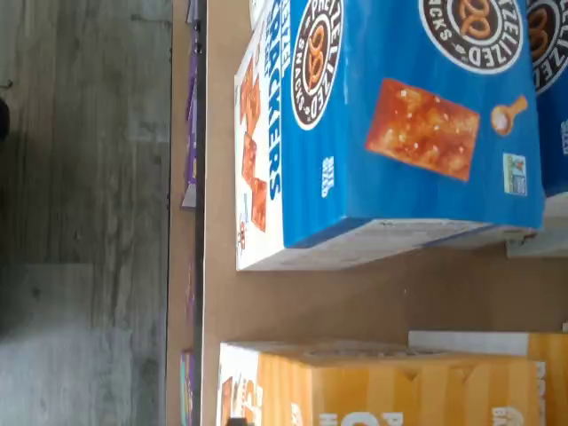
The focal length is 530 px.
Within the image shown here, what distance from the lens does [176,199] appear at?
1.012m

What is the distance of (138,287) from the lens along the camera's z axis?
103.0 centimetres

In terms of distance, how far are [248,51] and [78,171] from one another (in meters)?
0.802

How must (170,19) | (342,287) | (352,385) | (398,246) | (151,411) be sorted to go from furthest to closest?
(170,19) → (151,411) → (342,287) → (398,246) → (352,385)

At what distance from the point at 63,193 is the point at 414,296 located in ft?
2.726

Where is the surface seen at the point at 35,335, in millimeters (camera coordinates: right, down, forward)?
(-461, 203, 968)

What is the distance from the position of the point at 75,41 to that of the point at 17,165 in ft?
0.916

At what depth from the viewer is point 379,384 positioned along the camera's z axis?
0.496ft

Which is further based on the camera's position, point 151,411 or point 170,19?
point 170,19

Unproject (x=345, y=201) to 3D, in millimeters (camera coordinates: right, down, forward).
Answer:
(16, -7, 162)

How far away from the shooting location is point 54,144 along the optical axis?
1.038 m

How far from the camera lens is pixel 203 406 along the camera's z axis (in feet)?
1.121

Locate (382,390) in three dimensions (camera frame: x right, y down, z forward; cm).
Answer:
(2.5, 4.7, 15.1)

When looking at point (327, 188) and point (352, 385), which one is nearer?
point (352, 385)

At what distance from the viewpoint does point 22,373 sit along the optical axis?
95.2 cm

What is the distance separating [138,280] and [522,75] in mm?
943

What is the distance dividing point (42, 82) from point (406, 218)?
1.067 m

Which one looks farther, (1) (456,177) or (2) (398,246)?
(2) (398,246)

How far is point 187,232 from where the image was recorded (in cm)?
100.4

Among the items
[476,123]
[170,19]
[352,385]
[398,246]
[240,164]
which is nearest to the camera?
[352,385]

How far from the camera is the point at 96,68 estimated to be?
42.71 inches

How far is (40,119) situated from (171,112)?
0.252 meters

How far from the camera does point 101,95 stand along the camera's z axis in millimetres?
1078
